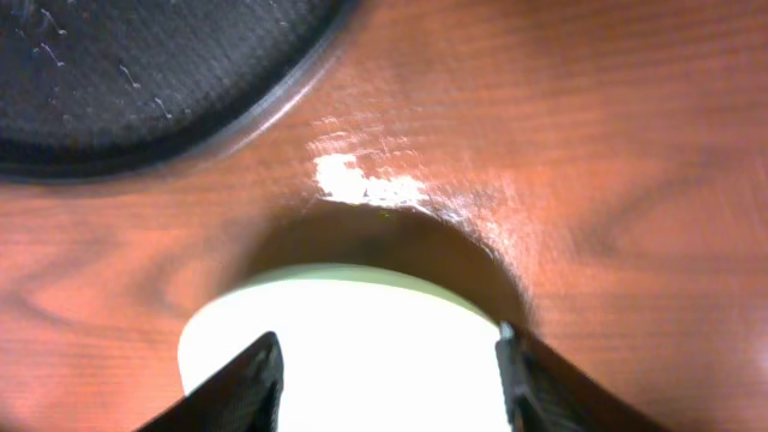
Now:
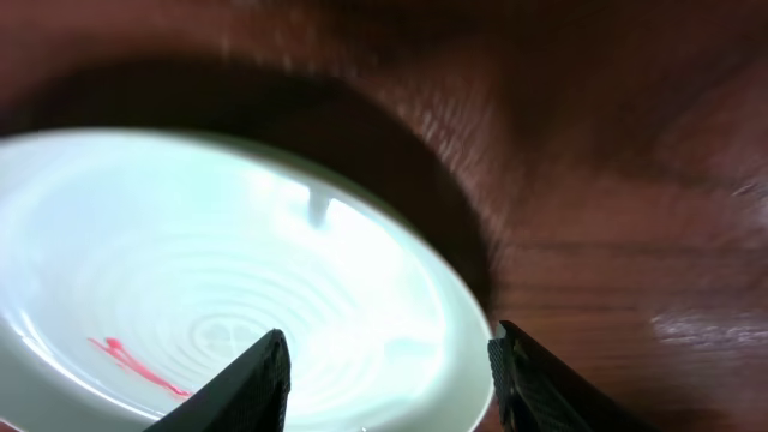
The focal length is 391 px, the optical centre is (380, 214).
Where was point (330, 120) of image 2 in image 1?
[421, 241]
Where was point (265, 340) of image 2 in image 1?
on the gripper
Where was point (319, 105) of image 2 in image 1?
[415, 234]
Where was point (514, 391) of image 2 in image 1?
on the gripper
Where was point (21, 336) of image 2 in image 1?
hidden
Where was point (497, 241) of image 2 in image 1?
[523, 299]
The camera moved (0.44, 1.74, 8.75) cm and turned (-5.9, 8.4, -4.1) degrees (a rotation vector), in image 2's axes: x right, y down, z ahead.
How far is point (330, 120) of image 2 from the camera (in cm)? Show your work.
Same point in image 1: (421, 241)
Lens distortion: small
Without the rotation = (421, 241) rotated by (5.9, -8.4, 4.1) degrees = (363, 201)
Shift in y = 201 - 120 = 81 px
Pixels from centre = 201 - 214 = -13 px
Depth = (focal length * move down - pixels from centre * move ahead) / shift = (391 * 1.74 - (-13) * 8.75) / 81 = (680.34 - (-113.75)) / 81 = 794.09 / 81 = 9.8 cm
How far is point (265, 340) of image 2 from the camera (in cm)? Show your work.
Same point in image 1: it moves with the camera, so can't triangulate
Depth ~ 8.7 cm
